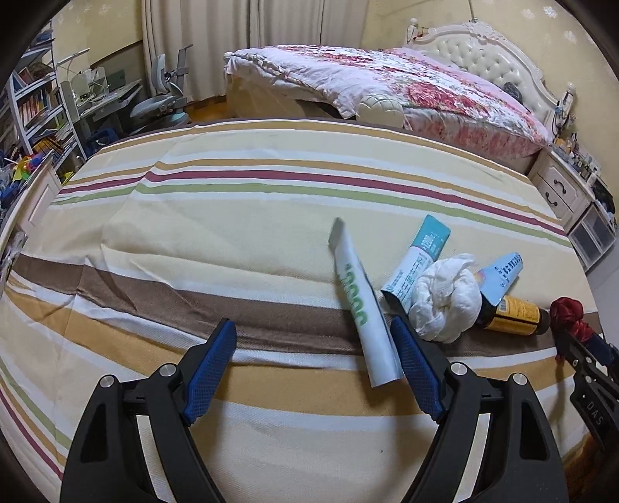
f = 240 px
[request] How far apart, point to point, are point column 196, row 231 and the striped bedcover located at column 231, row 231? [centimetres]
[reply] roughly 2.8 cm
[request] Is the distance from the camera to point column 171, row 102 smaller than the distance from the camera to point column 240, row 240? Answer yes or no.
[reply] no
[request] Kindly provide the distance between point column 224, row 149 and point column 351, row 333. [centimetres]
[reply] roughly 21.8 cm
